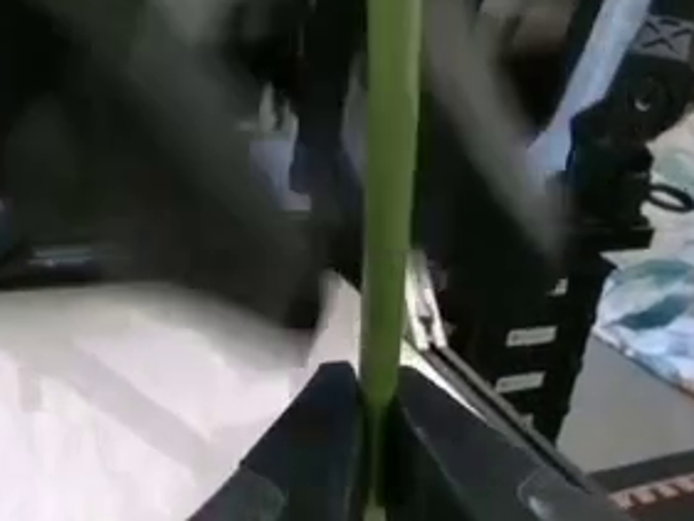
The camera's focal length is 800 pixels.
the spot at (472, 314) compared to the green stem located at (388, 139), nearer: the green stem located at (388, 139)
